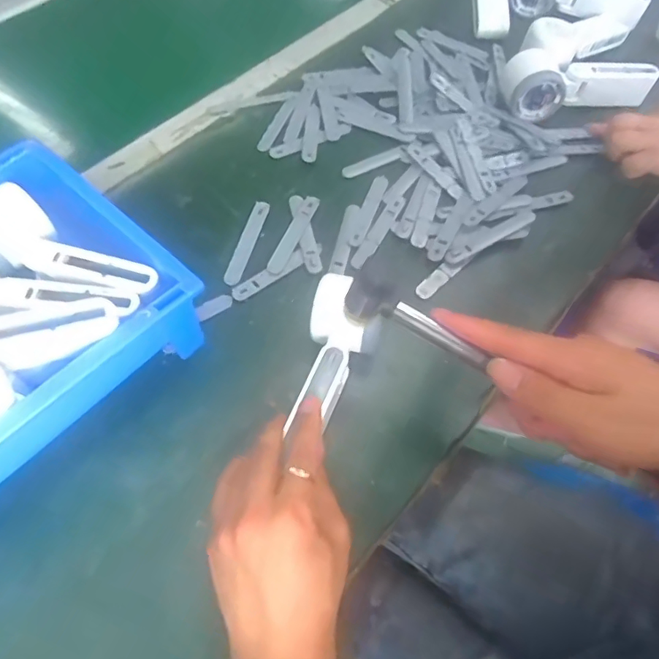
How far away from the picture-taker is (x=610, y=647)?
1.420 feet

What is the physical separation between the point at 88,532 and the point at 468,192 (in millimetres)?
443

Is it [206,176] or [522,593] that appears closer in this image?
[522,593]

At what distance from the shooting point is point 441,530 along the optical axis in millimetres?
491

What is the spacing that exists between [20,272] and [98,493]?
178 millimetres

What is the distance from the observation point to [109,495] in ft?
1.311

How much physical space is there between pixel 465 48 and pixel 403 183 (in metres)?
0.240

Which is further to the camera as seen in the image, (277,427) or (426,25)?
(426,25)

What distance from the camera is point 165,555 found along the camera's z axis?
15.29 inches

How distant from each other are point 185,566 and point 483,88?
22.65 inches

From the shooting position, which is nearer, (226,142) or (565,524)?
(565,524)

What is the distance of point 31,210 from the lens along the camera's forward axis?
411 millimetres

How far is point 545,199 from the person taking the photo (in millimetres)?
513

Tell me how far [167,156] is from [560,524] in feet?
1.720

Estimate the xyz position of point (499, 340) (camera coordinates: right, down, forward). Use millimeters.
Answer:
(100, 7, 307)

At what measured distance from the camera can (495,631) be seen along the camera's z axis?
46.8 centimetres

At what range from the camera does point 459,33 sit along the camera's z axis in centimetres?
64.7

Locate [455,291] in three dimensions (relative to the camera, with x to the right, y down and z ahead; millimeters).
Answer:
(114, -35, 470)

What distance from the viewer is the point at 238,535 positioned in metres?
0.300

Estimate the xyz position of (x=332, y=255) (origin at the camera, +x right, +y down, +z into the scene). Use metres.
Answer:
(0.003, -0.069, 0.485)

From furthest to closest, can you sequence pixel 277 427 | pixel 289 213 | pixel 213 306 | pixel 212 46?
pixel 212 46 > pixel 289 213 > pixel 213 306 > pixel 277 427

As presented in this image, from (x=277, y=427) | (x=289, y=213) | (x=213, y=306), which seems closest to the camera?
(x=277, y=427)

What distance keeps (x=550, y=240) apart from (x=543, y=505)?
0.822 feet
